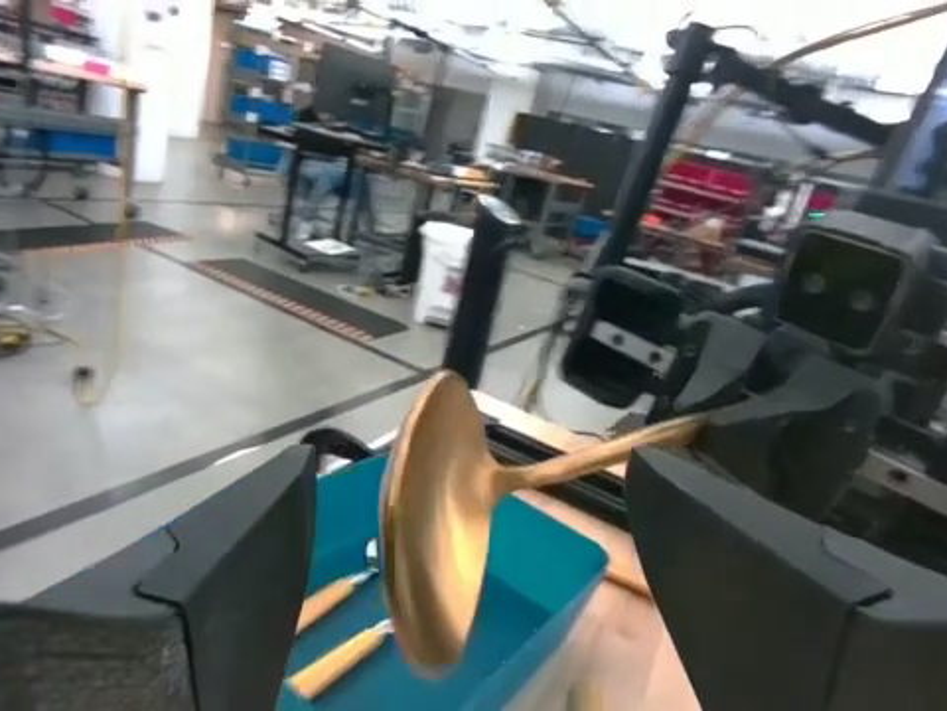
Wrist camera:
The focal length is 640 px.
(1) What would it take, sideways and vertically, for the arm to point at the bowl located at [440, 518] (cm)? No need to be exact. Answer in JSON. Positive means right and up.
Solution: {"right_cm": -1, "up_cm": -1}
